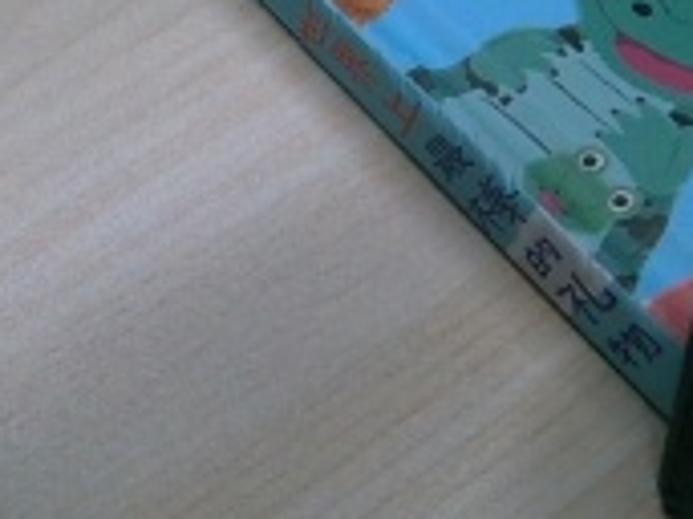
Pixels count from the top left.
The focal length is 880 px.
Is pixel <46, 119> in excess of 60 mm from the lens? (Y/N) Y.
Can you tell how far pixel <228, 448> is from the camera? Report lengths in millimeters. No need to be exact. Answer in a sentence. Seen from the camera, pixel <228, 448> lies at a depth of 102 mm.
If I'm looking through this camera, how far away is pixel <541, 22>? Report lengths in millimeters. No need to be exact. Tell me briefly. The distance between the lens and pixel <541, 22> is 130 mm.
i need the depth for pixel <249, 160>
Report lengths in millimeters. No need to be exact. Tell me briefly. Pixel <249, 160> is at a depth of 121 mm.
